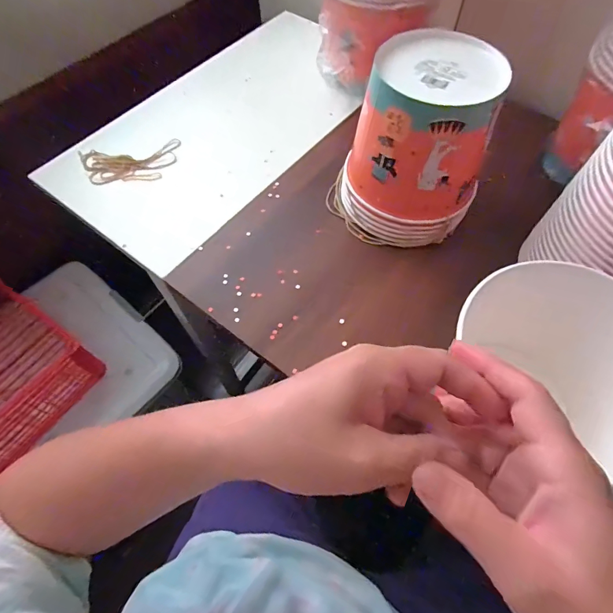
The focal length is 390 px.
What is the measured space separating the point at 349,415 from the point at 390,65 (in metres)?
0.359

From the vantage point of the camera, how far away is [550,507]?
0.515 feet

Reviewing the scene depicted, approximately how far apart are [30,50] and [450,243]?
0.821 m

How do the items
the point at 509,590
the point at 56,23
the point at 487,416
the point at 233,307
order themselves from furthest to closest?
the point at 56,23 → the point at 233,307 → the point at 487,416 → the point at 509,590

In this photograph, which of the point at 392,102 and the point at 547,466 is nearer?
the point at 547,466

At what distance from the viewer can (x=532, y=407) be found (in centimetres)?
17.7

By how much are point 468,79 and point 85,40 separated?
823mm

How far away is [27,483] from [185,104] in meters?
0.596

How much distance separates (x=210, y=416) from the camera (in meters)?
0.200

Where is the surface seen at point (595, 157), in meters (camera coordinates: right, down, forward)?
(0.274, -0.141, 0.366)

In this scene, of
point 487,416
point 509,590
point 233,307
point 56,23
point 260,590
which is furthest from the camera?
point 56,23

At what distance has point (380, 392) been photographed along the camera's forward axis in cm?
17.8

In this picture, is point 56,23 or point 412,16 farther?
point 56,23

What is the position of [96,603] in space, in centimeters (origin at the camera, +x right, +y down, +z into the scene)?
(-24.8, 35.1, 45.6)

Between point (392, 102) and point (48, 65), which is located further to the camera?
point (48, 65)

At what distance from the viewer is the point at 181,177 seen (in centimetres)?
54.6

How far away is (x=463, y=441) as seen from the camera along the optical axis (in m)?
0.214

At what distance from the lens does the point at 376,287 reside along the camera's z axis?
1.532ft

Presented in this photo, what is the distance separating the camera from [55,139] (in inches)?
32.73

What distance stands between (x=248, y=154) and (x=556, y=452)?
0.536 m

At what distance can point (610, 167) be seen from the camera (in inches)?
14.21

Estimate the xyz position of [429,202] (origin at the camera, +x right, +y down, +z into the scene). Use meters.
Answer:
(0.136, -0.114, 0.425)

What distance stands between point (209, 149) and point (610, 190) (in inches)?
19.82
